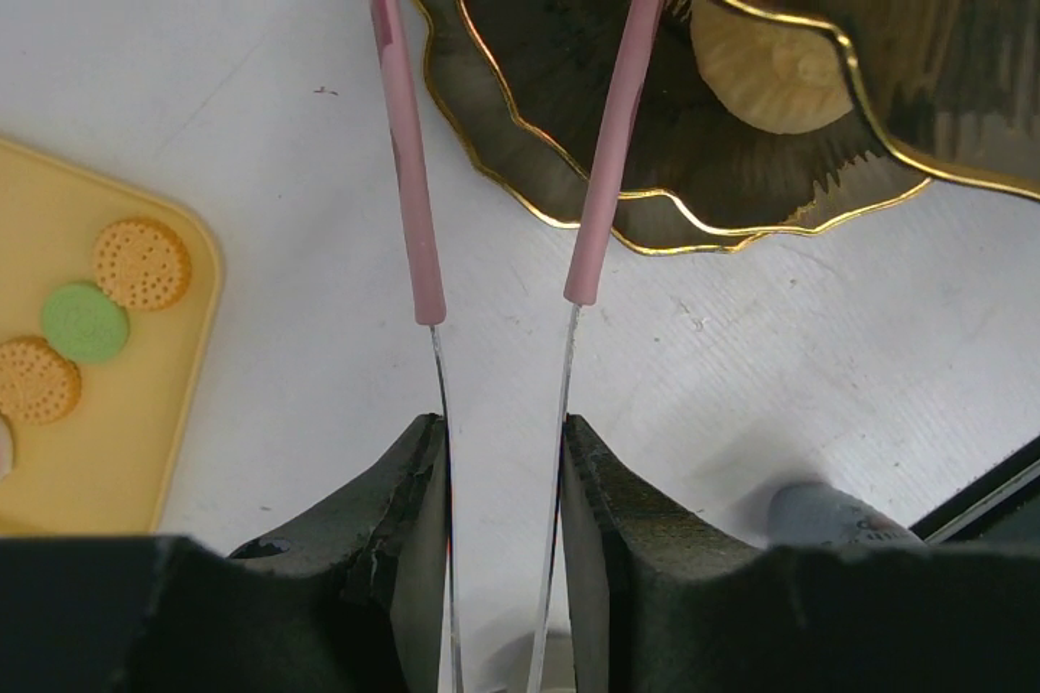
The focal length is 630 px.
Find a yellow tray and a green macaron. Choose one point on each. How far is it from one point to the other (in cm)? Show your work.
Yellow tray: pixel (2, 212), depth ≈ 32.0 cm
Green macaron: pixel (85, 328), depth ≈ 33.0 cm
Difference in the image plane ≈ 7.0 cm
Depth difference = 33.0 - 32.0 = 1.0 cm
Distance = √(difference in the image plane² + depth difference²) = √(7.0² + 1.0²) = 7.1 cm
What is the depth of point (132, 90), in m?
0.308
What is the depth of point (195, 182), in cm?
32.0
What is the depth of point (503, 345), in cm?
34.6
